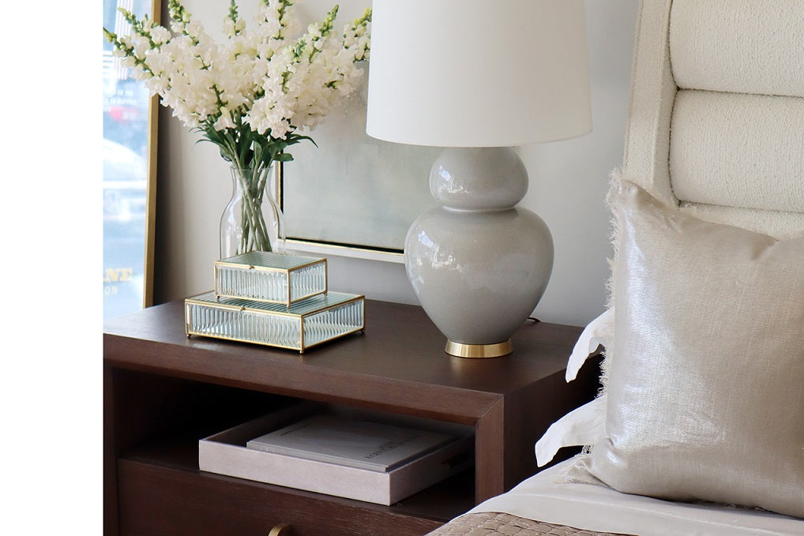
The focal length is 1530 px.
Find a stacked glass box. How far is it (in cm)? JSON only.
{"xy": [274, 303], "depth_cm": 249.1}
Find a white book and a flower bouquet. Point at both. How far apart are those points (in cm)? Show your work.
White book: pixel (351, 442), depth ≈ 251.8 cm
Flower bouquet: pixel (248, 90), depth ≈ 261.9 cm
Difference across the image ≈ 61.6 cm
Depth difference = 261.9 − 251.8 = 10.1 cm
Total distance = √(difference across the image² + depth difference²) = √(61.6² + 10.1²) = 62.4 cm
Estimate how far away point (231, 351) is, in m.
2.44
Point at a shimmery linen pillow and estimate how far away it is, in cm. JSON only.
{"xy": [723, 365], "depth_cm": 188.8}
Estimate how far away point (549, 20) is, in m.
2.23
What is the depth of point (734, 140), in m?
2.27
